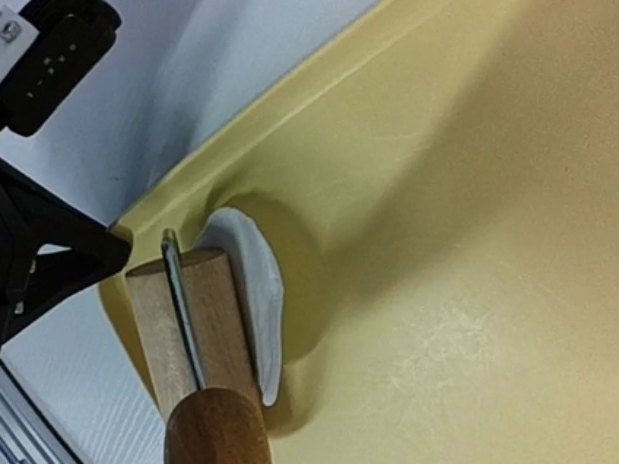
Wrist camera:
The distance from the dough near (263, 299) to the spot at pixel (275, 89) is eight centimetres.
As the crow flies, the spot at pixel (473, 161) to the spot at pixel (222, 155) is ten centimetres.
The distance from the spot at pixel (63, 415) to the spot at pixel (596, 384) is thirty-two centimetres.
Of the spot at pixel (135, 22) and the spot at pixel (275, 89), the one sitting further away is the spot at pixel (135, 22).
Weighing the spot at pixel (222, 155) against the spot at pixel (473, 161) for camera distance, the nearer is the spot at pixel (473, 161).
Judging by eye, the dough near (263, 299) is eighteen centimetres from the camera.
The real-world distance between the spot at pixel (575, 54) and the spot at pixel (135, 22) is approximately eighteen centimetres.
